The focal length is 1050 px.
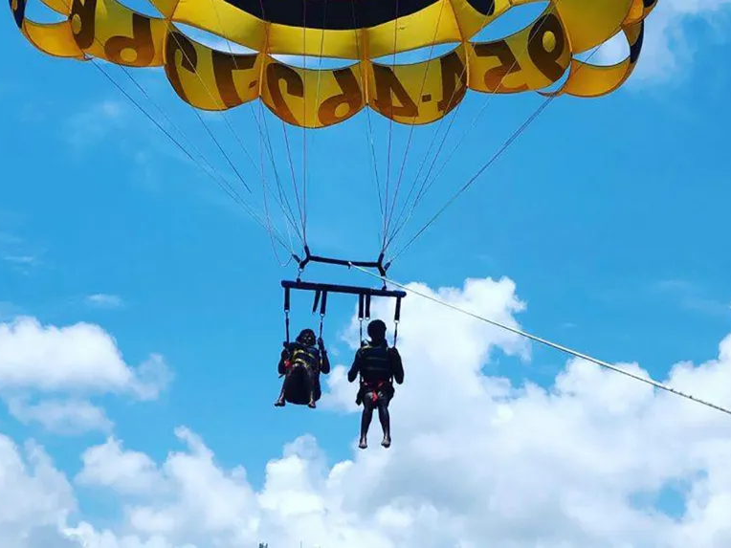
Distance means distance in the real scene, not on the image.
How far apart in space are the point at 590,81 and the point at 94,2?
727 centimetres

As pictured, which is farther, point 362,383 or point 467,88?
point 467,88

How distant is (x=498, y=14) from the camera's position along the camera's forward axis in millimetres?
14556

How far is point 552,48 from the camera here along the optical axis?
1478cm

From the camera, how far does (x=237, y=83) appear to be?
1582 centimetres

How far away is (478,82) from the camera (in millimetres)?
15630

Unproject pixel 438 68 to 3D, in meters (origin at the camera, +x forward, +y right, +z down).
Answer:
(16.01, 1.11, -3.13)

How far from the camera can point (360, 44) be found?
15732 millimetres

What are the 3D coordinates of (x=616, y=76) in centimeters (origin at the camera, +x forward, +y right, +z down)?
(1531, 367, -290)

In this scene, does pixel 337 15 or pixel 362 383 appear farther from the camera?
pixel 337 15

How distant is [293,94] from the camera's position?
1620cm

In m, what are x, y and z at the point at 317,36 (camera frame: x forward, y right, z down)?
(15.72, -0.72, -3.54)

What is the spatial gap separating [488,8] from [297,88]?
342 cm

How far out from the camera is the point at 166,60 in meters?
15.4

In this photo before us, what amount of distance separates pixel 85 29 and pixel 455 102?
5.46m

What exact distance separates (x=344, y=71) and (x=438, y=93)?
4.90 ft

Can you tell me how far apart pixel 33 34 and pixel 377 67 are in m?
5.06

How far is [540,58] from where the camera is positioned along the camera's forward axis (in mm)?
15033

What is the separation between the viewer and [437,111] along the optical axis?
1609cm

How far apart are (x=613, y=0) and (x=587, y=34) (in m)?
0.60
